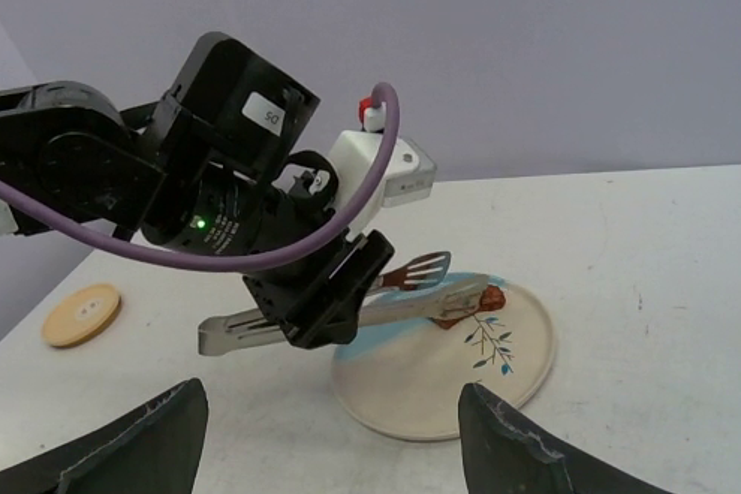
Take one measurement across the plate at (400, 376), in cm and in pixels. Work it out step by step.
True span ≈ 20.0 cm
Edge pixels: (346, 409), (553, 326)
Span in pixels = √((553 − 346)² + (409 − 326)²) = 223 px
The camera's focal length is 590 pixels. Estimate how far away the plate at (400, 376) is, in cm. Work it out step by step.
Distance from the camera = focal length × true span / span in pixels = 590 × 20.0 / 223 = 52.9 cm
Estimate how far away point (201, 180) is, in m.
0.311
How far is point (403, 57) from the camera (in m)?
0.693
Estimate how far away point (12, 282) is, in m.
0.902
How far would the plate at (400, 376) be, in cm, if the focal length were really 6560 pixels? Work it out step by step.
Distance from the camera = focal length × true span / span in pixels = 6560 × 20.0 / 223 = 588.3 cm
